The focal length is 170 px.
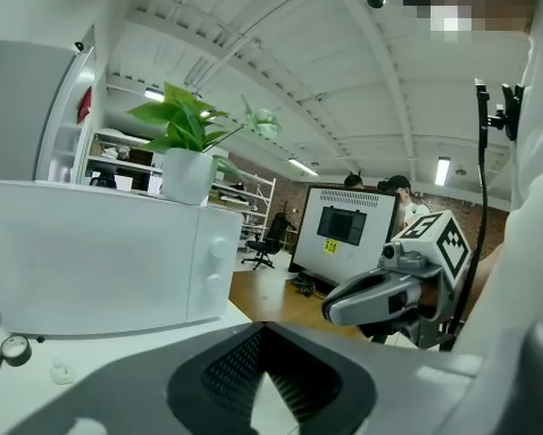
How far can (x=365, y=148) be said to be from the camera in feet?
11.31

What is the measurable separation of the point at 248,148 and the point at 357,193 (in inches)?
161.31

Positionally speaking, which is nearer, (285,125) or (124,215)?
(124,215)

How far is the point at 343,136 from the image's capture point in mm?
3355

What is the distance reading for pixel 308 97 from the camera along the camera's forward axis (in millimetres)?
2469

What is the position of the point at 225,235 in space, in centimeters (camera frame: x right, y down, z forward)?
(-9.0, 3.5, 32.6)

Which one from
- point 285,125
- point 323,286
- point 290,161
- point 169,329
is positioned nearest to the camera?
point 169,329

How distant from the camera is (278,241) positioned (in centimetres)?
320.7

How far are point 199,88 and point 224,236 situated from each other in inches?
117.38

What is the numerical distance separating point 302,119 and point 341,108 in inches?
26.22

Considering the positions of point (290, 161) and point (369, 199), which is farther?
point (290, 161)

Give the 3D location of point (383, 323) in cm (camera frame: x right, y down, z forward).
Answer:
(15.6, 13.8, 18.5)

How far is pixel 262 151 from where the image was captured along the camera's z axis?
445.1 cm

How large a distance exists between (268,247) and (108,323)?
2.98 metres

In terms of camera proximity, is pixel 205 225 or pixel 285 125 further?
pixel 285 125

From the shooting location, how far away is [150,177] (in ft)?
7.20

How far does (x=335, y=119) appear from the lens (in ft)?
9.41

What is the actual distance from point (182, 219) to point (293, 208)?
14.412 feet

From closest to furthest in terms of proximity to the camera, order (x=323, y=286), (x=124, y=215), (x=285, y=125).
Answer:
(x=124, y=215)
(x=323, y=286)
(x=285, y=125)

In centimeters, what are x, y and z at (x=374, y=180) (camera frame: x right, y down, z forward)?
(276.4, -106.3, 433.2)

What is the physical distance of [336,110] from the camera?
2.61 m

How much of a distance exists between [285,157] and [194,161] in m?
4.55

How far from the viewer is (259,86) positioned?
2185 mm
